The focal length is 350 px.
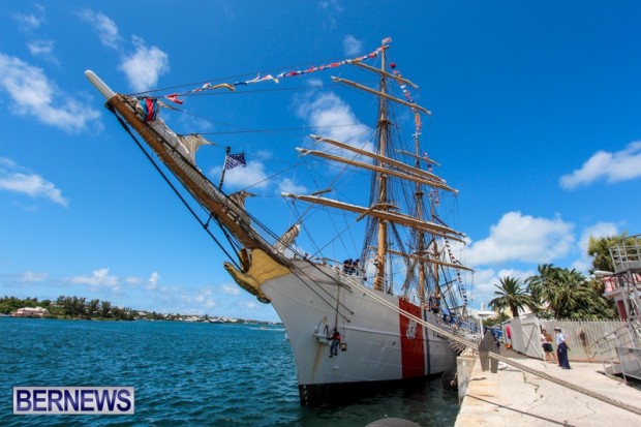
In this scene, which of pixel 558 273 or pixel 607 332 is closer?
pixel 607 332

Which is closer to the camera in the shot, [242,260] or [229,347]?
[242,260]

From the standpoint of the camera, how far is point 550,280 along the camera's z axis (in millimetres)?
34438

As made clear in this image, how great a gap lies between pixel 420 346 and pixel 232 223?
12.2 m

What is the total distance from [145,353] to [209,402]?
71.3ft

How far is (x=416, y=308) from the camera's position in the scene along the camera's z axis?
1731 cm

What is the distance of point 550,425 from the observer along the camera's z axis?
525 cm

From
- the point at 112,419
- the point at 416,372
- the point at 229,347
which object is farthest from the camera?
the point at 229,347

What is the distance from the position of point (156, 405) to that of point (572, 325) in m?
17.9

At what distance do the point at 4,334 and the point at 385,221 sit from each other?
49253 millimetres

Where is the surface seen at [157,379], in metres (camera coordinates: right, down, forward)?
(-7.86, 8.03, 16.75)

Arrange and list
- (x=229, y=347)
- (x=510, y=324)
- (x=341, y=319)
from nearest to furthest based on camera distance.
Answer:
(x=341, y=319)
(x=510, y=324)
(x=229, y=347)

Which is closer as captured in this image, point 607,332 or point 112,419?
point 112,419

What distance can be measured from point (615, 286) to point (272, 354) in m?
30.3

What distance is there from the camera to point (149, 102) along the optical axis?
27.8 feet

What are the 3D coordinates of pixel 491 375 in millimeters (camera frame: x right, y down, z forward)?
(5015, 4757, 10172)

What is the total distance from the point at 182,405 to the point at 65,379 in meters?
7.73

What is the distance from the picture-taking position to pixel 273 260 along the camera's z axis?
1204 cm

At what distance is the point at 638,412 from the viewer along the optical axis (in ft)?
15.9

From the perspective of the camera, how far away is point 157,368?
820 inches

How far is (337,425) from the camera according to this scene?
10.2 metres

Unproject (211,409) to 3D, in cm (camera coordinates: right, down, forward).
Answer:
(-363, 653, 1154)

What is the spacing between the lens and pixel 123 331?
67500 mm
